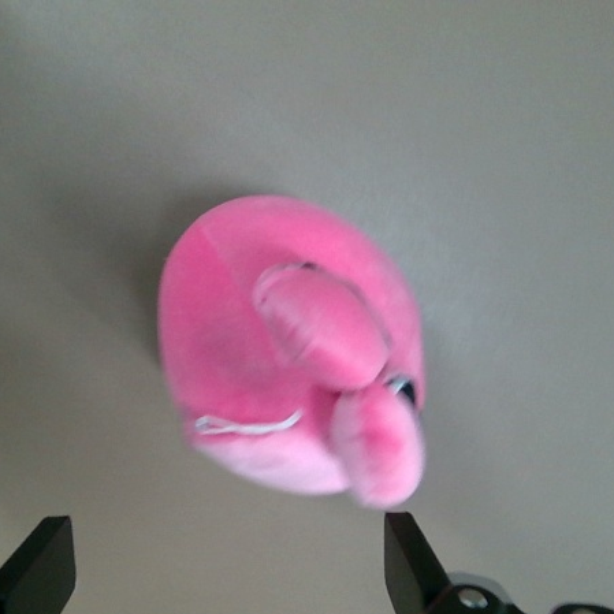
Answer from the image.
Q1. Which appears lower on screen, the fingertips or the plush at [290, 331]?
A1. The fingertips.

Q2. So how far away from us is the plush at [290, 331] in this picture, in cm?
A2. 19.1cm.

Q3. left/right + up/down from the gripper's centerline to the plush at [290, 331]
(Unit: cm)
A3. 2.0cm to the right; 5.6cm up.

